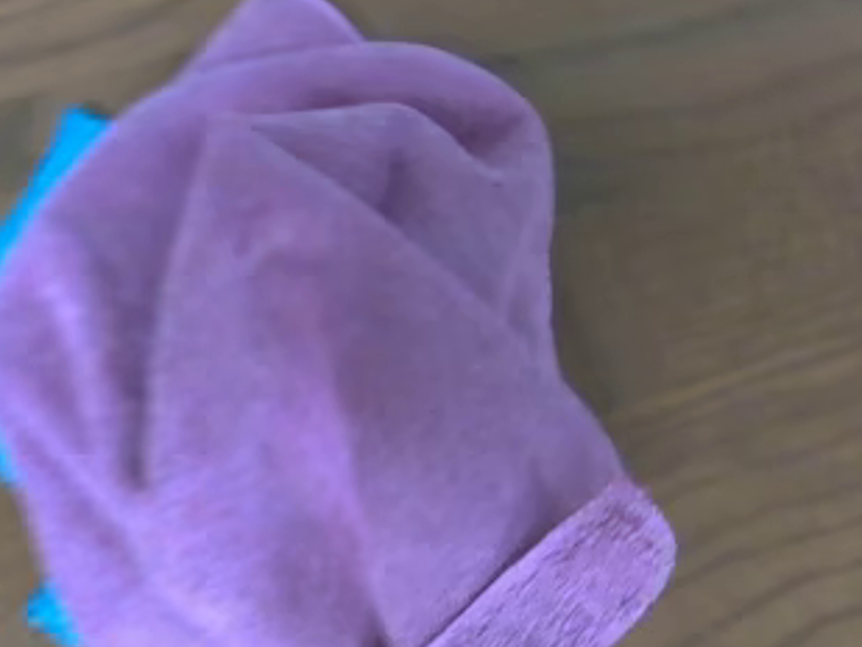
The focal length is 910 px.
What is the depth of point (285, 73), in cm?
27.8
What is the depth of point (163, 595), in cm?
23.4
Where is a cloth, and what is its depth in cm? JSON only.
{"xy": [344, 522], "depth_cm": 22.3}
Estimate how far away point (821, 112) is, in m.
0.302
